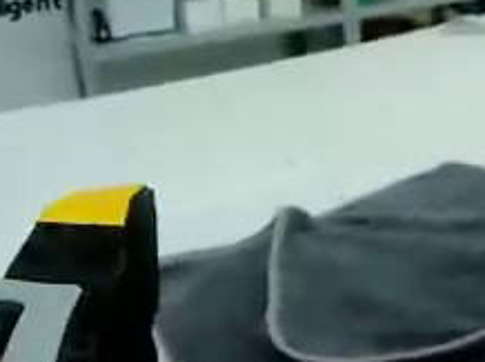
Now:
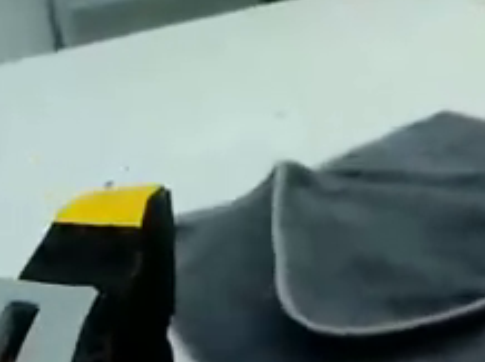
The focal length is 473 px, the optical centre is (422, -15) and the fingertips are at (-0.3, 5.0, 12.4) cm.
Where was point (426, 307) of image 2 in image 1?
[410, 343]
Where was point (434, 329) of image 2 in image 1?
out of view
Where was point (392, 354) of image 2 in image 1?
out of view
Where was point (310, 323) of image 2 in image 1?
[296, 354]
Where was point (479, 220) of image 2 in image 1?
[469, 263]
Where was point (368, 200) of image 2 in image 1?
[366, 245]
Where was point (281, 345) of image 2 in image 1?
out of view
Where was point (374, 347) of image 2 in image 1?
out of view
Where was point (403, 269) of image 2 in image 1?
[390, 306]
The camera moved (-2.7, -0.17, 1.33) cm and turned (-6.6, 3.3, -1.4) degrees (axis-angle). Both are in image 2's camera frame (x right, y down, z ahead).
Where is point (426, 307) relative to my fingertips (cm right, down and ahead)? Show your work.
Match in image 1: (410, 343)
Lens distortion: too large to triangulate
Depth ≈ 22.2 cm
Right of the camera ≈ 0.2 cm
Down from the camera ≈ 18.2 cm
Offset = (right, down, depth) - fingertips = (0.2, 18.2, 22.2) - (-0.3, 5.0, 12.4) = (0.5, 13.2, 9.8) cm
Between the fingers? no
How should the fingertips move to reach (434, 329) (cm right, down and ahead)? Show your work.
Match in image 1: out of view, so can't triangulate
Depth ≈ 20.4 cm
Right of the camera ≈ 0.7 cm
Down from the camera ≈ 18.5 cm
Offset = (right, down, depth) - fingertips = (0.7, 18.5, 20.4) - (-0.3, 5.0, 12.4) = (1.0, 13.5, 8.0) cm
Between the fingers? no
